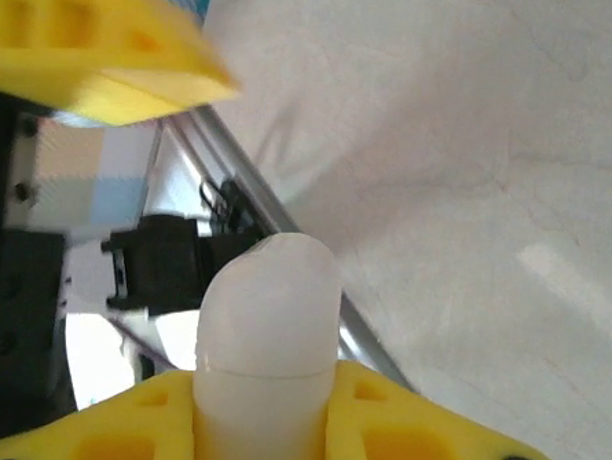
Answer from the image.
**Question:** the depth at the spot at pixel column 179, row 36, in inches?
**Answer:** 3.9 inches

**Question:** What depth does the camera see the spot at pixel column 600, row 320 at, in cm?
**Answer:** 28.5 centimeters

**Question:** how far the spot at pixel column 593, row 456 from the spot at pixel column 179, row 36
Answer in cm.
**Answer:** 29.6 centimeters

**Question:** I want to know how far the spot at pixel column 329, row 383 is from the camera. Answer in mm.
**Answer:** 81 millimeters

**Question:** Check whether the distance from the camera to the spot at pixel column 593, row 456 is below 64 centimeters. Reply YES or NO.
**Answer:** YES

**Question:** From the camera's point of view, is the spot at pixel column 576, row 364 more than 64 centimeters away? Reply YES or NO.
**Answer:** NO

